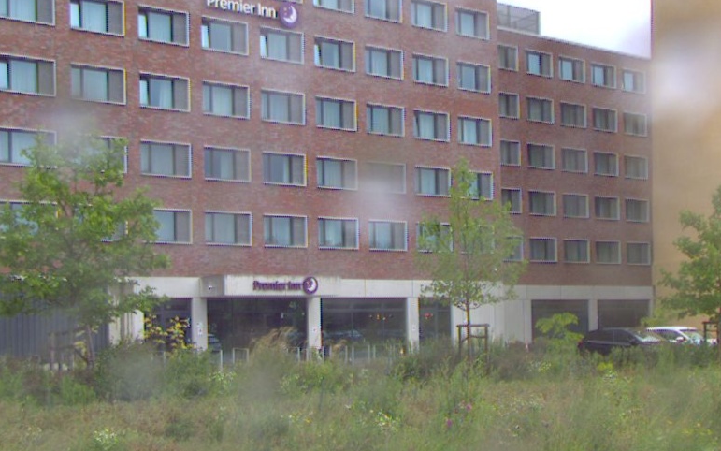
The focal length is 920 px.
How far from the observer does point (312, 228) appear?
4734 centimetres

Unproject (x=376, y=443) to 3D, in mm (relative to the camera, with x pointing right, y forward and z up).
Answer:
(156, 9492, -2178)

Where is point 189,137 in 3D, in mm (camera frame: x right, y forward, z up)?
(-8181, 43679, 4006)

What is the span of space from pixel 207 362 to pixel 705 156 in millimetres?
43997

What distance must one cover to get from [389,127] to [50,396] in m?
38.3

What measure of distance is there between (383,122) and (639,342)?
25.7 m

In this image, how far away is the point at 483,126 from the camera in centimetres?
5540

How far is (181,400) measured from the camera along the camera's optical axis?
13.2m

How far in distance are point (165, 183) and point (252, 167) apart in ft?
15.9

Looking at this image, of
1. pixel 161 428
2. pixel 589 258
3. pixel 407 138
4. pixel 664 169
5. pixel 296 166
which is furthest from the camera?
pixel 589 258

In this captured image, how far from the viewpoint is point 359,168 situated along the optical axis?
163ft

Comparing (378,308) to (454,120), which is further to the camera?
(454,120)

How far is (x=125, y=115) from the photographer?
41754 mm

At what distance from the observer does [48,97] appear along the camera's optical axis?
130 ft

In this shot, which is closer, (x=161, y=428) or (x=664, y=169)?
(x=161, y=428)

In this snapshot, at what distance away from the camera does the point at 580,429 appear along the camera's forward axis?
10.5 meters

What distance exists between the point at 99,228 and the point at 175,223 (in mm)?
27967

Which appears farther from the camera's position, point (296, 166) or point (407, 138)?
point (407, 138)

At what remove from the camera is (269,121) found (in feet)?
152

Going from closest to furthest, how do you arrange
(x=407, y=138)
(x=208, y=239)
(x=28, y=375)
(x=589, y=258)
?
(x=28, y=375), (x=208, y=239), (x=407, y=138), (x=589, y=258)

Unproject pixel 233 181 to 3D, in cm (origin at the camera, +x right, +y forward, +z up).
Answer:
(-626, 4483, 206)

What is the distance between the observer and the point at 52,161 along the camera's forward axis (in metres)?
16.8

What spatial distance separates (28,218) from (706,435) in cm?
1212
